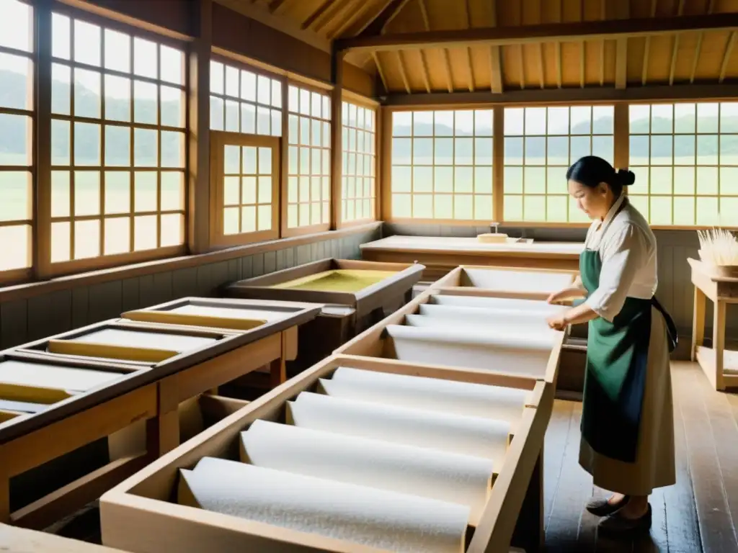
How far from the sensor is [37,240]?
303 cm

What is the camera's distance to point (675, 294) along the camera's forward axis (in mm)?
6555

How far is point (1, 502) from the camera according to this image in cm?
176

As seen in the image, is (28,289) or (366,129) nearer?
(28,289)

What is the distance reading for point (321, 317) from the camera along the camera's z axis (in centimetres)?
382

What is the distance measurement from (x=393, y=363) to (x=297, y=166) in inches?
143

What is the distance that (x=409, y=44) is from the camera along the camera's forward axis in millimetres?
5848

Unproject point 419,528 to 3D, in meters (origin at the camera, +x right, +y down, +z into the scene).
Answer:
(0.09, 0.45, 1.25)

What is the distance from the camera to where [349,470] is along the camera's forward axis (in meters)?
1.50

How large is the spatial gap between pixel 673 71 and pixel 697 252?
170 centimetres

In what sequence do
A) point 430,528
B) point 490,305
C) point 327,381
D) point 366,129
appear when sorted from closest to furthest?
point 430,528 → point 327,381 → point 490,305 → point 366,129

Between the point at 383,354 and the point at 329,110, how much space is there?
3.89m

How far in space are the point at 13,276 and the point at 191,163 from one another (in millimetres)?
1410

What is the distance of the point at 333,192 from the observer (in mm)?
6121

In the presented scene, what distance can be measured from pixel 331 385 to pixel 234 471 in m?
0.63

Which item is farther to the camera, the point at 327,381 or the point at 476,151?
the point at 476,151

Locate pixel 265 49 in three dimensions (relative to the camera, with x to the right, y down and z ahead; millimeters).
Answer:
(-719, -1580, 4820)

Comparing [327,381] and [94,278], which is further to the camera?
[94,278]

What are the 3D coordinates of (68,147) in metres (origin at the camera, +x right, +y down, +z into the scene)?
(-1.42, -0.61, 3.27)

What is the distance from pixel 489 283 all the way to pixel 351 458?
284cm

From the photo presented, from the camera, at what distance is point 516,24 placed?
6242mm

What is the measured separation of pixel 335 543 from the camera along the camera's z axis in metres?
1.15

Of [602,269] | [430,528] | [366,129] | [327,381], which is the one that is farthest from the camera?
[366,129]
